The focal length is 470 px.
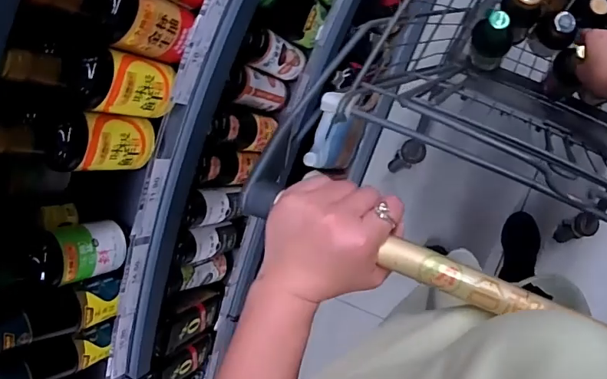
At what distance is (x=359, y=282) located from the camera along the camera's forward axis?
1.162ft

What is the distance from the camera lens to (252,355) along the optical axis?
344 mm

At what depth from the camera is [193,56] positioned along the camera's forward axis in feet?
1.73

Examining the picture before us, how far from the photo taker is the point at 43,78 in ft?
1.23

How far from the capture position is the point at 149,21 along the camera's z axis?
0.44 meters

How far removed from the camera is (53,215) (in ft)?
1.91

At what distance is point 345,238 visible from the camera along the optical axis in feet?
1.06

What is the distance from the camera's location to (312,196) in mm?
345

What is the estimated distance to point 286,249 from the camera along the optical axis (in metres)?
0.35
